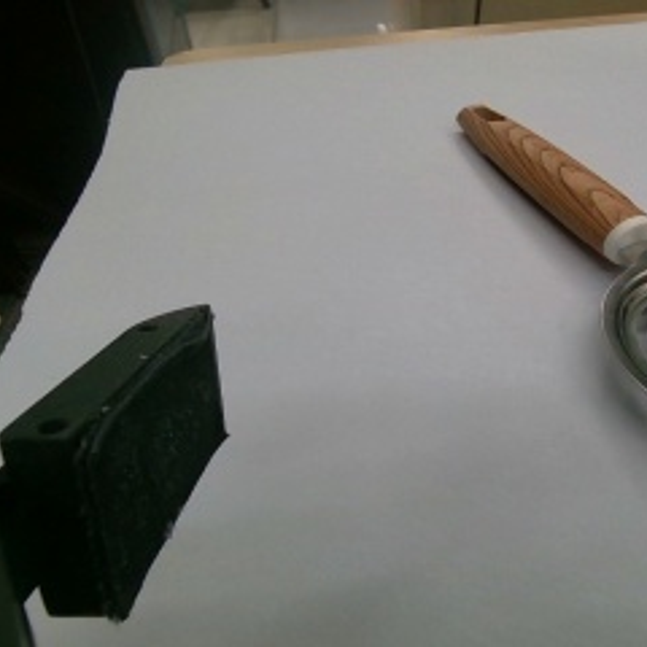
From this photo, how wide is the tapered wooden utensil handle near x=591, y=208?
roughly 0.019 meters
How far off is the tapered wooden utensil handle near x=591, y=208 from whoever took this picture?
roughly 0.194 meters
